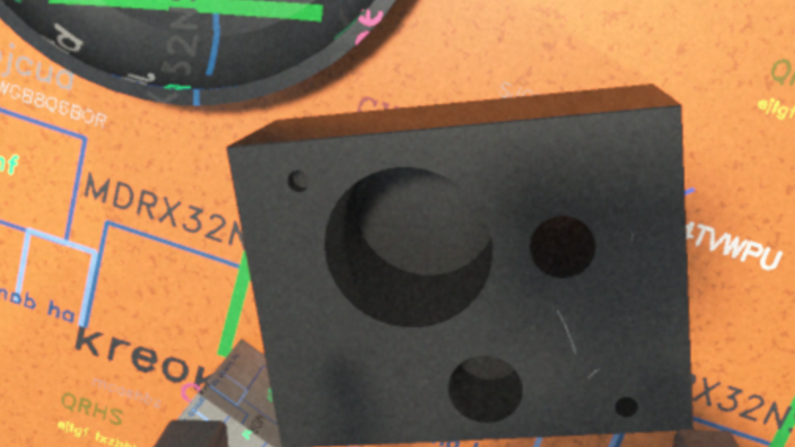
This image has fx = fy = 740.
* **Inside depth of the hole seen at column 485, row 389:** 26 millimetres
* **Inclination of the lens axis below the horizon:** 70°
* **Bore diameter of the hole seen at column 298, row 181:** 6 millimetres
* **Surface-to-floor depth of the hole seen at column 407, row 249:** 42 millimetres
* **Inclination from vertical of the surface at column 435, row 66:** 90°
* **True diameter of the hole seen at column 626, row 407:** 7 millimetres
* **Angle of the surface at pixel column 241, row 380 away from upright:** 0°
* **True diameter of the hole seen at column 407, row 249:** 49 millimetres
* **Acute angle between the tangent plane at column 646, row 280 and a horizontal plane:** 0°
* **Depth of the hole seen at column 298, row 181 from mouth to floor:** 5 millimetres
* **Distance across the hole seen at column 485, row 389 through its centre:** 23 millimetres
